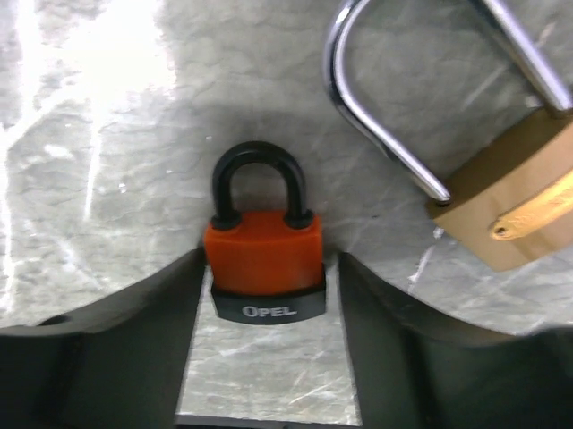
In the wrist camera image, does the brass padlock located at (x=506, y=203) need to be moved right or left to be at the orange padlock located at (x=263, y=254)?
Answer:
left
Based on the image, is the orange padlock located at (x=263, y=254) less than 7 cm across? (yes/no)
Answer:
yes
